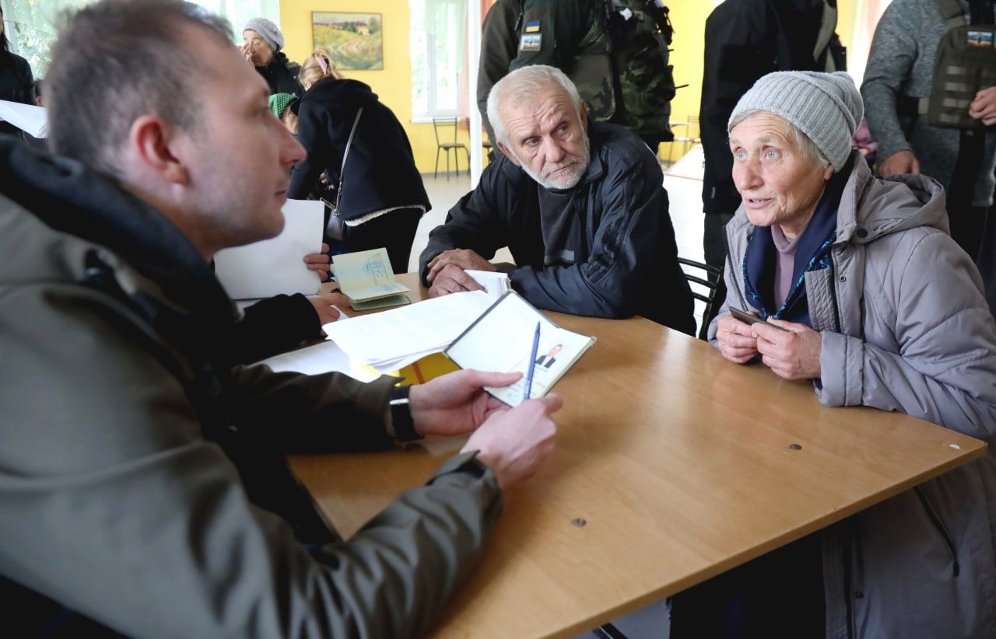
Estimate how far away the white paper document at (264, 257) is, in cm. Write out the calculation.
Edge pixels: (218, 252), (320, 252)
Real span ≈ 27.6 cm
Apparent span = 320 − 218 = 102 px
Focal length ≈ 760 px
Distance = focal length × real span / apparent span = 760 × 27.6 / 102 = 205.6 cm
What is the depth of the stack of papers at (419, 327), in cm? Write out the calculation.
Edge pixels: (329, 339), (496, 300)
Real span ≈ 35.5 cm
Apparent span = √((496 − 329)² + (339 − 300)²) = 171 px
Distance = focal length × real span / apparent span = 760 × 35.5 / 171 = 157.8 cm
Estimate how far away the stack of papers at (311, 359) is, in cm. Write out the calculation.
Edge pixels: (260, 362), (380, 375)
Real span ≈ 24.7 cm
Apparent span = √((380 − 260)² + (375 − 362)²) = 121 px
Distance = focal length × real span / apparent span = 760 × 24.7 / 121 = 155.1 cm
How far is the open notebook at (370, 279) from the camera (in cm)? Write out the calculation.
Edge pixels: (333, 257), (408, 302)
Real span ≈ 24.1 cm
Apparent span = √((408 − 333)² + (302 − 257)²) = 87 px
Distance = focal length × real span / apparent span = 760 × 24.1 / 87 = 210.5 cm
